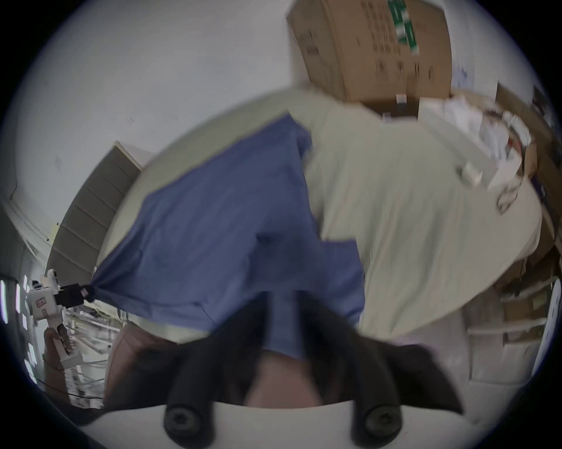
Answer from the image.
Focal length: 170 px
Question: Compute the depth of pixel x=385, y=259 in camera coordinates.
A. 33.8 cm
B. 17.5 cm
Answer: B. 17.5 cm

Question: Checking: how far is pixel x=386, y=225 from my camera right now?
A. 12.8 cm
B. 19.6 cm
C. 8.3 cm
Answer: B. 19.6 cm

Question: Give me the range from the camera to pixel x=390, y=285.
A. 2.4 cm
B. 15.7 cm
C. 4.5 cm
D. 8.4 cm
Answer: B. 15.7 cm

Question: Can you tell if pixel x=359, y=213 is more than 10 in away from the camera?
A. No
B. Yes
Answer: A. No

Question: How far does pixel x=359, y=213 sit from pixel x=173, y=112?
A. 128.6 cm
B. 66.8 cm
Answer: A. 128.6 cm

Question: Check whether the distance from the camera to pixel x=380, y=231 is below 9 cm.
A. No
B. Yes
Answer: A. No

